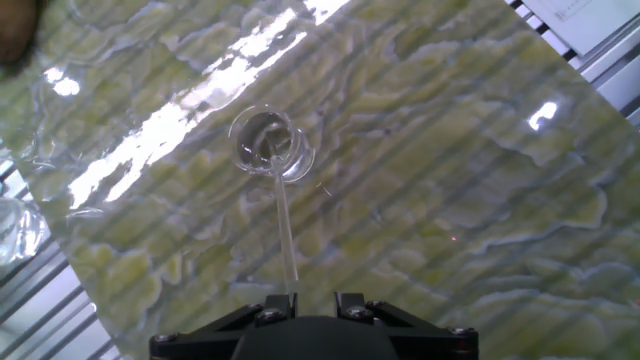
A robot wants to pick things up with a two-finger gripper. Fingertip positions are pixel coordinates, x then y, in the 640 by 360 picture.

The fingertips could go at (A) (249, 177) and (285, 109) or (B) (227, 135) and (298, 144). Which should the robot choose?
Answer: A

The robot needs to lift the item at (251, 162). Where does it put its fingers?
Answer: [[247, 175], [286, 110]]

